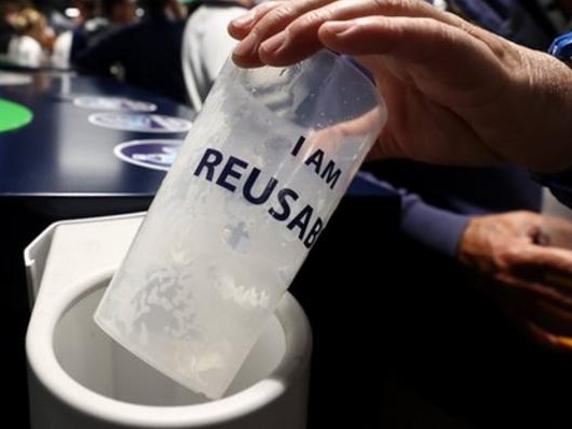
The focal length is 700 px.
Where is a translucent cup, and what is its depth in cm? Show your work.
Pixel: (239, 215)
Endpoints: (148, 360), (339, 57)
Apparent size = sqrt((339 - 148)**2 + (360 - 57)**2) = 358 px
Physical size ~ 13.4 cm
Distance from the camera = focal length * physical size / apparent size = 700 * 13.4 / 358 = 26.2 cm
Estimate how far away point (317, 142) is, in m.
0.261
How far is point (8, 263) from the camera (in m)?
0.353
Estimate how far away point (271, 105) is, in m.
0.264
